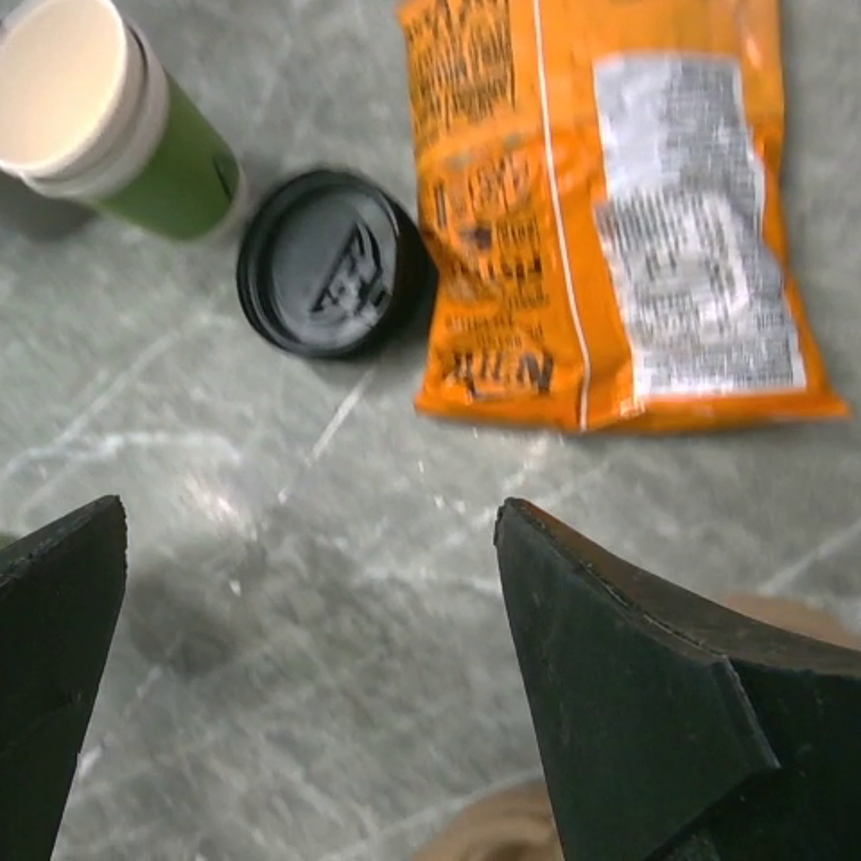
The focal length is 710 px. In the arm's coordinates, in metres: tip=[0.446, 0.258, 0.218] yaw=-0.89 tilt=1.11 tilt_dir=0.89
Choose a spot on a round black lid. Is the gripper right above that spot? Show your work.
Round black lid: pixel (332, 255)
Going straight down, the gripper lands at: (496, 542)
Gap right in the picture ≈ -0.067 m
Gap up in the picture ≈ 0.139 m
Picture right, in the arm's axes = (cos(yaw), sin(yaw)) = (cos(-0.89), sin(-0.89)) = (0.629, -0.777)
Picture up, in the arm's axes = (-sin(yaw), cos(yaw)) = (0.777, 0.629)
Move = gap right × picture right + gap up × picture up = -0.067 × (0.629, -0.777) + 0.139 × (0.777, 0.629) = (0.066, 0.139) m
Target = tip + move = (0.446, 0.258) + (0.066, 0.139) = (0.512, 0.397) m
Length of the move = √(0.066² + 0.139²) = 0.154 m
Lined up (within 0.02 m)? 0.154 ≥ 0.02, so no
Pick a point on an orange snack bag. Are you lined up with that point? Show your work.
Orange snack bag: pixel (600, 135)
Going straight down, the gripper lands at: (496, 542)
Gap right in the picture ≈ 0.060 m
Gap up in the picture ≈ 0.166 m
Picture right, in the arm's axes = (cos(yaw), sin(yaw)) = (cos(-0.89), sin(-0.89)) = (0.629, -0.777)
Picture up, in the arm's axes = (-sin(yaw), cos(yaw)) = (0.777, 0.629)
Move = gap right × picture right + gap up × picture up = 0.060 × (0.629, -0.777) + 0.166 × (0.777, 0.629) = (0.167, 0.058) m
Target = tip + move = (0.446, 0.258) + (0.167, 0.058) = (0.613, 0.316) m
Length of the move = √(0.167² + 0.058²) = 0.177 m
Lined up (within 0.02 m)? 0.177 ≥ 0.02, so no
